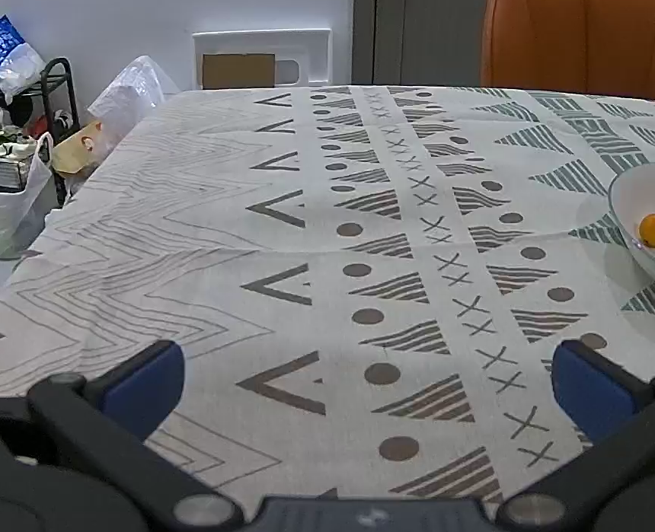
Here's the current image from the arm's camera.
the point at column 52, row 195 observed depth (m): 1.683
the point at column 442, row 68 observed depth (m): 1.807
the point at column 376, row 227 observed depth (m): 0.405
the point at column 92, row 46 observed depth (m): 1.737
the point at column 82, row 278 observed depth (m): 0.352
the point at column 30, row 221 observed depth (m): 1.626
